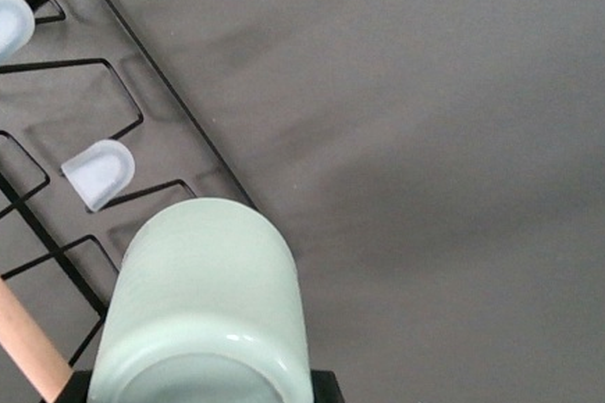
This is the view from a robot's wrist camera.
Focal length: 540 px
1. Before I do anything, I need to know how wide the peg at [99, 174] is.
Roughly 25mm.
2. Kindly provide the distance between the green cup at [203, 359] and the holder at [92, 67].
approx 261mm
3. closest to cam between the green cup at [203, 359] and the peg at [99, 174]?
Looks like the green cup.
